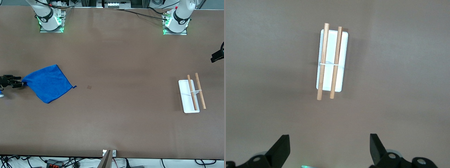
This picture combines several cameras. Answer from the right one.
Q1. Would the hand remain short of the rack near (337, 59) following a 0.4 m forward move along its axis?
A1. no

